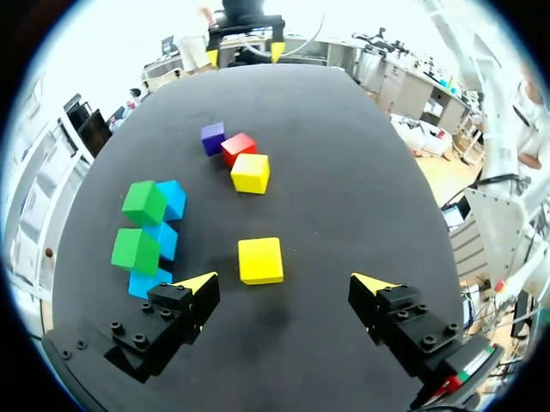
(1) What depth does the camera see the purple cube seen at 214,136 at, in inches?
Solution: Approx. 8 inches
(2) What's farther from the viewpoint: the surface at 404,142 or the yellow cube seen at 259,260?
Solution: The surface at 404,142
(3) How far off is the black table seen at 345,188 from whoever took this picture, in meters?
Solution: Approx. 0.20 meters
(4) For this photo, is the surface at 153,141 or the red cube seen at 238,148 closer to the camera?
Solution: The red cube seen at 238,148
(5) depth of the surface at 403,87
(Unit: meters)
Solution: Approx. 1.13 meters
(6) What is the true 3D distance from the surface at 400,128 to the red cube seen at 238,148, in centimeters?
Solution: Approx. 184 centimeters
